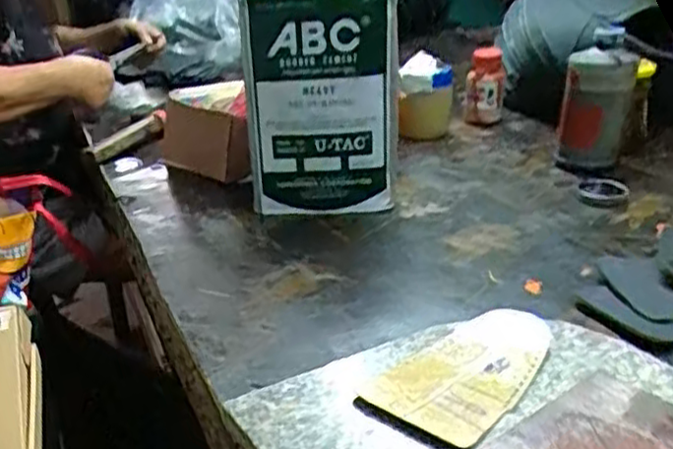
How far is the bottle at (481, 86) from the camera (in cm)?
103.8
